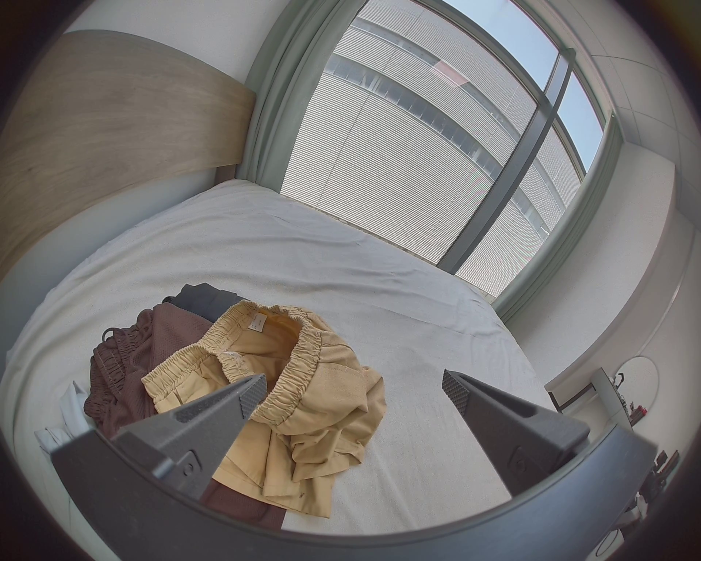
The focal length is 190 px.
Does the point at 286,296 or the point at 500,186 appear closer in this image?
the point at 286,296

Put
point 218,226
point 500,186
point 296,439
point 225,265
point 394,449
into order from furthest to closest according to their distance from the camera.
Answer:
1. point 500,186
2. point 218,226
3. point 225,265
4. point 394,449
5. point 296,439

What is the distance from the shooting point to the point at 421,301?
744mm

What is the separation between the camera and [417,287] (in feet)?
2.746

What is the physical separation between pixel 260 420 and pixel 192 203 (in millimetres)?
733

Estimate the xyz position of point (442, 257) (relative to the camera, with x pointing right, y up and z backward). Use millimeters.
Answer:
(774, 195, -1475)

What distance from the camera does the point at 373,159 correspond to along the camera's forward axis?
3.377ft

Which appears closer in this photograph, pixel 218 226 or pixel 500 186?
pixel 218 226

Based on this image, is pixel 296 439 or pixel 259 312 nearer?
pixel 296 439

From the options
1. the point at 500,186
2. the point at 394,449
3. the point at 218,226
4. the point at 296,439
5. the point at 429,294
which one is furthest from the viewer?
the point at 500,186

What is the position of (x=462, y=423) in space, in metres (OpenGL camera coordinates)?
(0.278, -0.351, -0.351)

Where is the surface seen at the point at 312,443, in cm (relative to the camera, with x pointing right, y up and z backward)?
(-4.5, -19.9, -18.3)

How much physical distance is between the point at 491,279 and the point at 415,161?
4.088 ft

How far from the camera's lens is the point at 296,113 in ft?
2.392

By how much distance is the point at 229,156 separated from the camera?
0.723 meters

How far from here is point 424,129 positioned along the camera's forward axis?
36.38 inches

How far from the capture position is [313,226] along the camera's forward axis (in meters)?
0.822

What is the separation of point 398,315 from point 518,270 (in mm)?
1703

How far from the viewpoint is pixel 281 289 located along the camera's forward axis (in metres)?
0.439

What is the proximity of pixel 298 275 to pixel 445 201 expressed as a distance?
3.979 feet

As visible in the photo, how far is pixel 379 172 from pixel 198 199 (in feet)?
3.232

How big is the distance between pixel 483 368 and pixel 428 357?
0.301 metres

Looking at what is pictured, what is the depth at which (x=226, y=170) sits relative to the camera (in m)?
0.802
